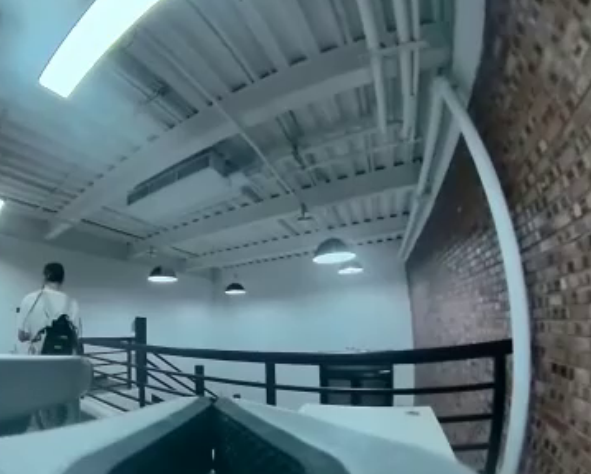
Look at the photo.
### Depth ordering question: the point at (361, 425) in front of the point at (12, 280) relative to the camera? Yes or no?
Yes.

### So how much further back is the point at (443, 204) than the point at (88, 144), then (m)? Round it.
0.8 meters.

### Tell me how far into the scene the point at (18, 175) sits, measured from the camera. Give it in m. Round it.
1.8 meters.

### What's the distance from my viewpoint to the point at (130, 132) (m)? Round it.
2.0 meters.

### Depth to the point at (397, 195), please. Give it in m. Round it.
4.3 meters.

